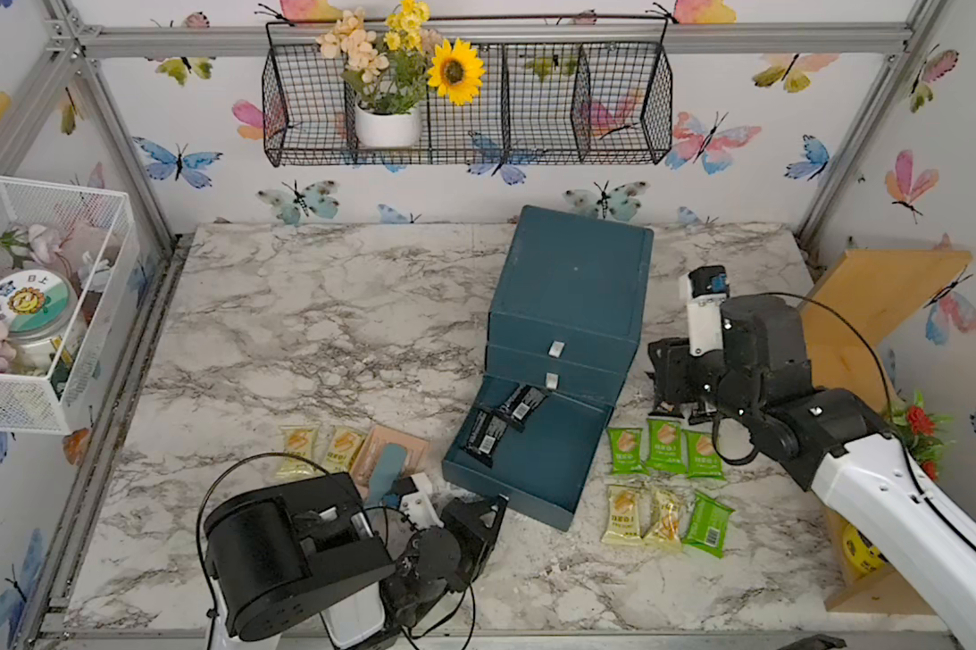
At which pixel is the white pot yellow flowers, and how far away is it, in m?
(396, 61), 0.869 m
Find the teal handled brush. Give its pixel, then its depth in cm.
(389, 468), 93.4 cm
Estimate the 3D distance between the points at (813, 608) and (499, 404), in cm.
46.8
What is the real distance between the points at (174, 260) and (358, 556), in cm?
88.1
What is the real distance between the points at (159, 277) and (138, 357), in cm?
18.8
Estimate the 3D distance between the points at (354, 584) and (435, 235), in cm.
80.6
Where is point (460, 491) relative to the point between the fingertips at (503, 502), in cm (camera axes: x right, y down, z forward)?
-5.6, -0.3, 3.8
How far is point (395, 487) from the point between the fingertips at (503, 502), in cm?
14.4
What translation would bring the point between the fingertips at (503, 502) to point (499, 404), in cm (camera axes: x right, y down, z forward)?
0.2, -11.5, 9.5
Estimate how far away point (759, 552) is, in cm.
87.3
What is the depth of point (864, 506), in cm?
51.0
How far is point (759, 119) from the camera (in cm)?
106.8
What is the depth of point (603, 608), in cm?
83.5
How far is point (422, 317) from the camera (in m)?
1.117
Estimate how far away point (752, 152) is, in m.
1.131
